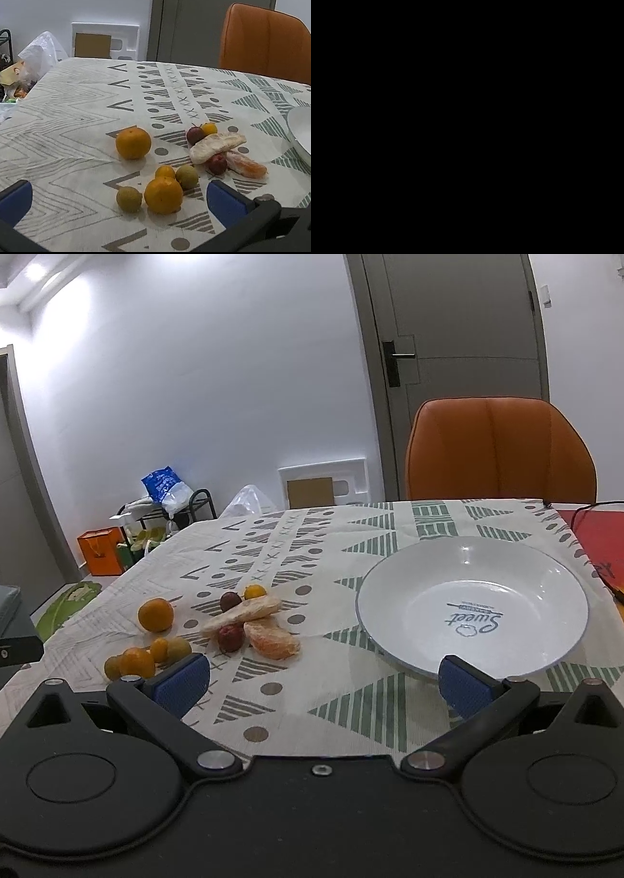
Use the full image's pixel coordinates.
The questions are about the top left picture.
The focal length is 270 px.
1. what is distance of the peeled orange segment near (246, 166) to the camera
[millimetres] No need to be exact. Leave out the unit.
333
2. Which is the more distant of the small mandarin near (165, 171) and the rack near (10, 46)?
rack
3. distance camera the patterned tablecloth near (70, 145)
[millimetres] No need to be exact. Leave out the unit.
338
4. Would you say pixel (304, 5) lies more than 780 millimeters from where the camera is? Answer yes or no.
yes
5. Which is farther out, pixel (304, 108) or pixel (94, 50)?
pixel (94, 50)
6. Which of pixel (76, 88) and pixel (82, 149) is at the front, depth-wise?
pixel (82, 149)
